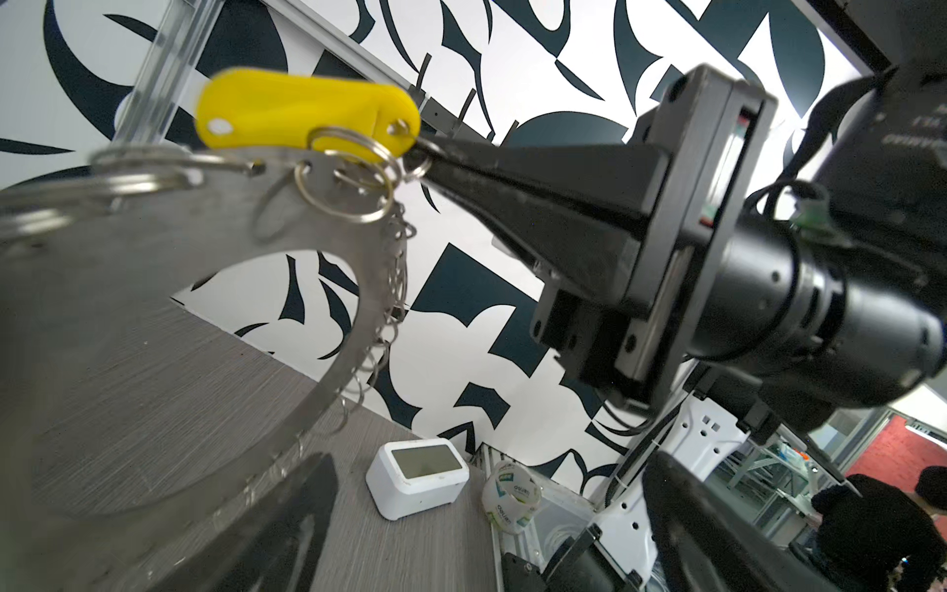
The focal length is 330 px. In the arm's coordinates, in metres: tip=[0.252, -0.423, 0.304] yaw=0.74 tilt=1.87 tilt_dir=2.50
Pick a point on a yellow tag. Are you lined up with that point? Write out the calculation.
Yellow tag: pixel (258, 107)
Where the gripper would land if it went straight down: (482, 473)
Error right in the picture ~ -0.096 m
Error up in the picture ~ 0.000 m
Picture right, in the arm's axes = (cos(yaw), sin(yaw)) = (cos(0.74), sin(0.74)) = (0.738, 0.674)
Picture up, in the arm's axes = (-sin(yaw), cos(yaw)) = (-0.674, 0.738)
Move = error right * picture right + error up * picture up = -0.096 * (0.738, 0.674) + 0.000 * (-0.674, 0.738) = (-0.071, -0.065) m
Goal = tip + move = (0.252, -0.423) + (-0.071, -0.065) = (0.181, -0.488) m
Distance to move = sqrt((-0.071)**2 + (-0.065)**2) = 0.096 m
Lined up (within 0.02 m)? 0.096 >= 0.02, so no
